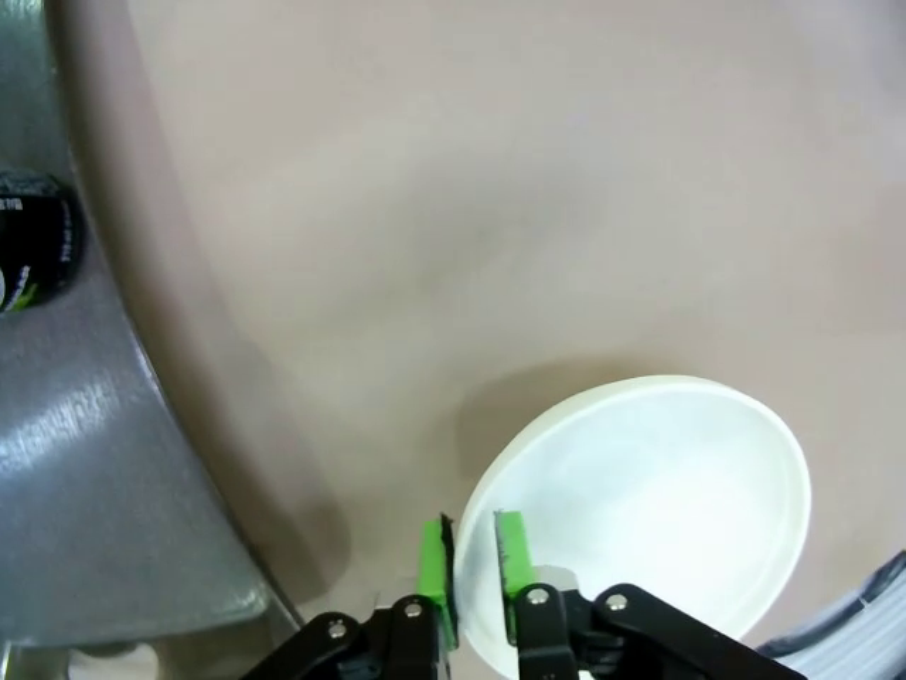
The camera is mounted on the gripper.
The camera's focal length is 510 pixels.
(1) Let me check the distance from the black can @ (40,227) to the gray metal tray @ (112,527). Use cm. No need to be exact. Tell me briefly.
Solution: Around 13 cm, point to point.
